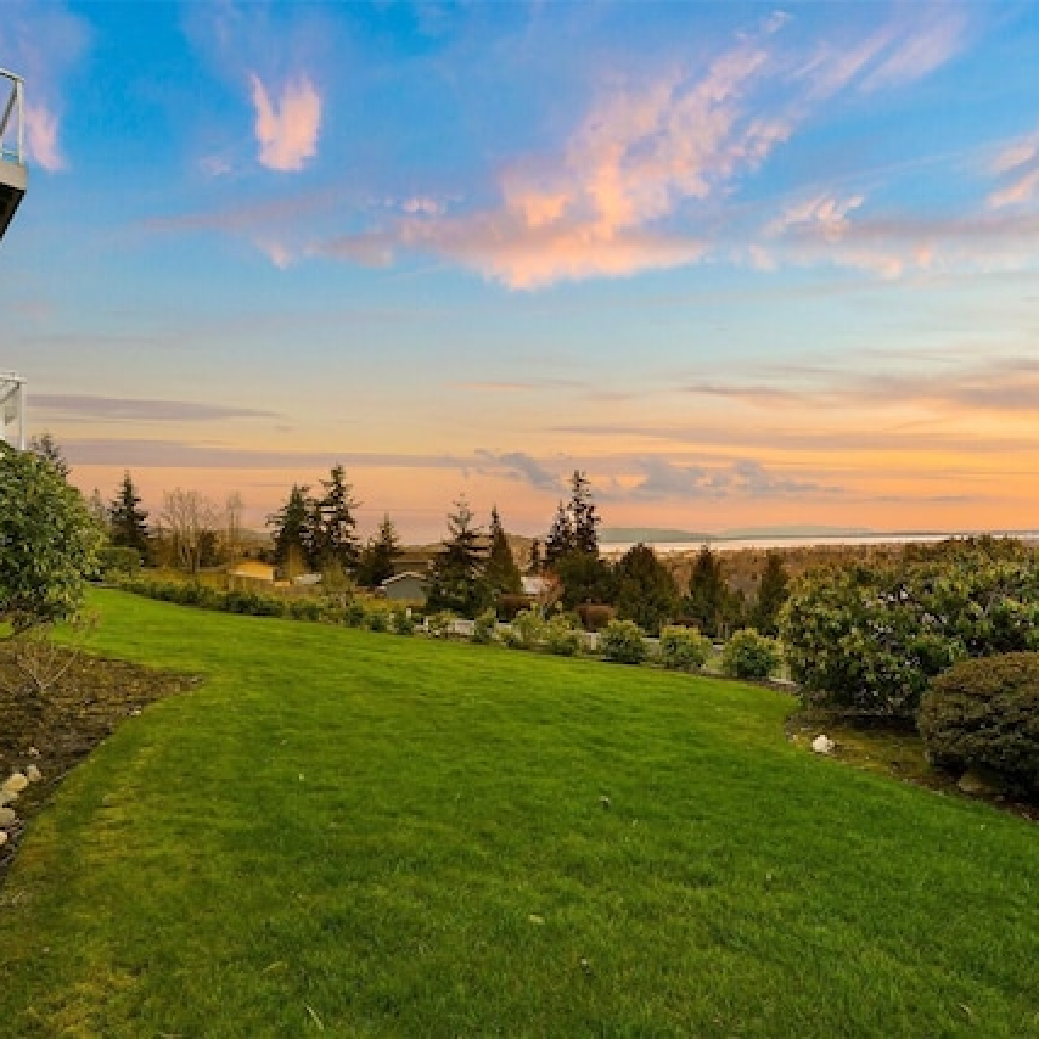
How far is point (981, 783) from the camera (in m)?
5.156
